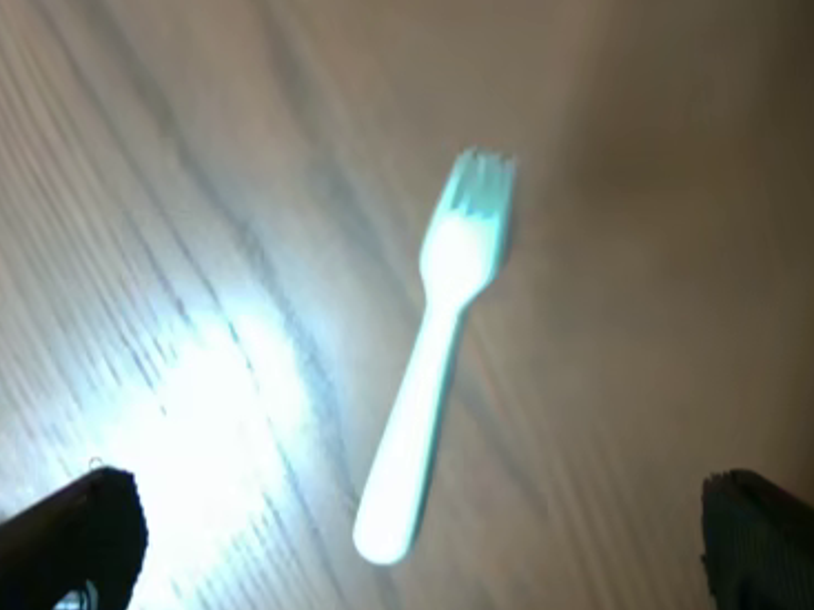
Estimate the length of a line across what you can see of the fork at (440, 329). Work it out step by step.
Physical size ≈ 16.6 cm
Endpoints: (374, 561), (491, 153)
Size in pixels = √((491 - 374)² + (561 - 153)²) = 424 px
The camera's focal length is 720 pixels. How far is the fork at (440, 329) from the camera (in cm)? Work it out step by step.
Depth = focal length × physical size / size in pixels = 720 × 16.6 / 424 = 28.2 cm
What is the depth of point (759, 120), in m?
0.266
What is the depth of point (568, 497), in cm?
27.9
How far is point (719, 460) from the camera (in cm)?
27.4
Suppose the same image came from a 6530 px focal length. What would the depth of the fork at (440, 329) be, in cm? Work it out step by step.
Depth = focal length × physical size / size in pixels = 6530 × 16.6 / 424 = 255.7 cm
